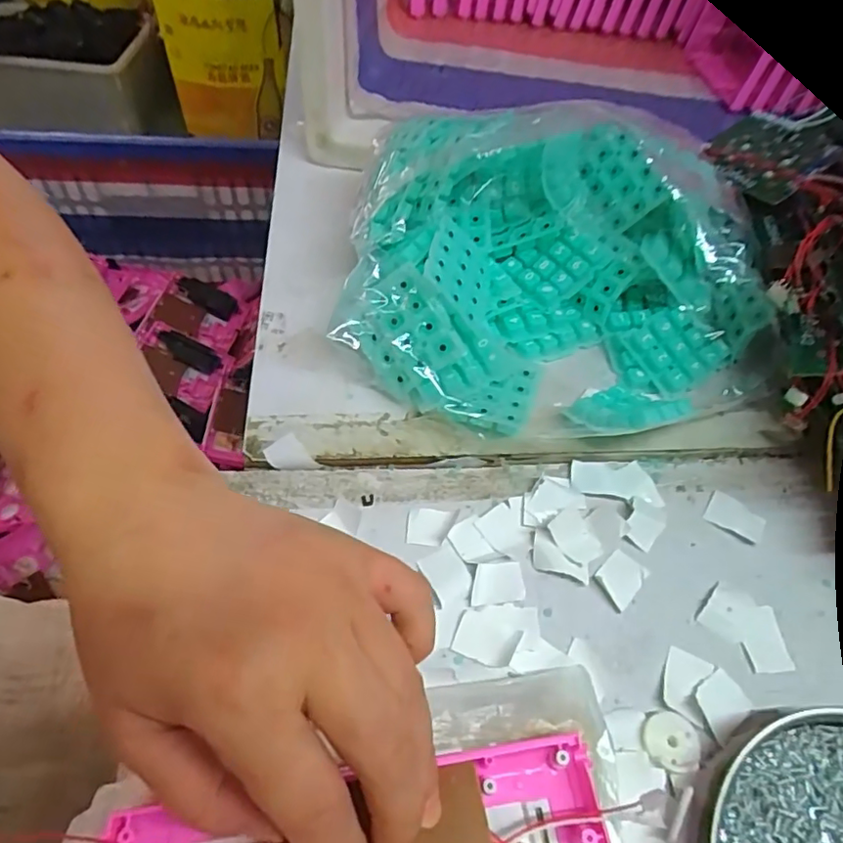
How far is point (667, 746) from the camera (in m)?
0.247
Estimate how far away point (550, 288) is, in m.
0.300
